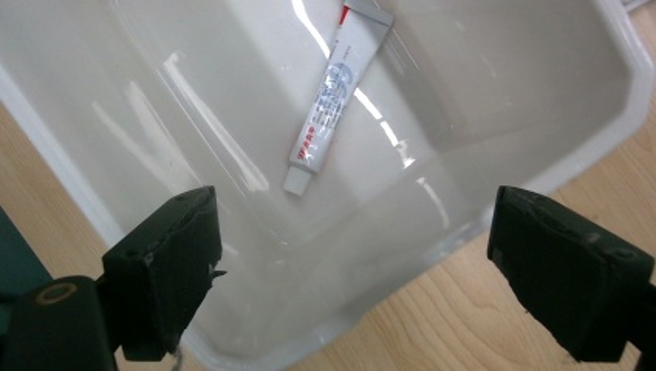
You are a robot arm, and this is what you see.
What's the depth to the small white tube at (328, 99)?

226 mm.

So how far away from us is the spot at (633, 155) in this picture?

237 mm.

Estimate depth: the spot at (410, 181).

221 mm.

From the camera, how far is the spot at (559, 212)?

75 mm.

